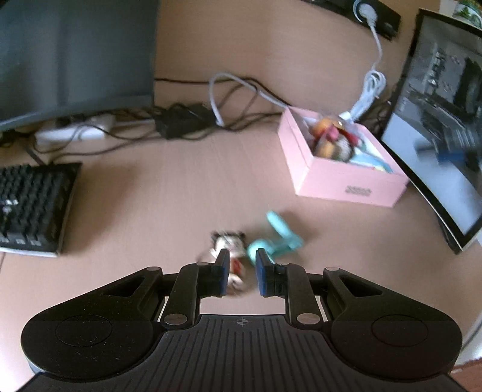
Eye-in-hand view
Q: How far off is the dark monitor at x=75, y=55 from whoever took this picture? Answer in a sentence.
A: Seen from the camera, the dark monitor at x=75, y=55 lies at a depth of 20 cm.
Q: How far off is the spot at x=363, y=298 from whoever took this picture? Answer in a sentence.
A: Seen from the camera, the spot at x=363, y=298 lies at a depth of 6 cm.
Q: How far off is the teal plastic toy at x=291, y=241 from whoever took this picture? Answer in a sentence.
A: Seen from the camera, the teal plastic toy at x=291, y=241 lies at a depth of 25 cm.
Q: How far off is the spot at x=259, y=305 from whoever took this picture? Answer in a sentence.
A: Seen from the camera, the spot at x=259, y=305 lies at a depth of 20 cm.
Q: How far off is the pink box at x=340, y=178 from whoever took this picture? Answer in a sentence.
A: Seen from the camera, the pink box at x=340, y=178 lies at a depth of 30 cm.
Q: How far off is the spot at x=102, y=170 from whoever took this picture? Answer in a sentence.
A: Seen from the camera, the spot at x=102, y=170 lies at a depth of 30 cm.
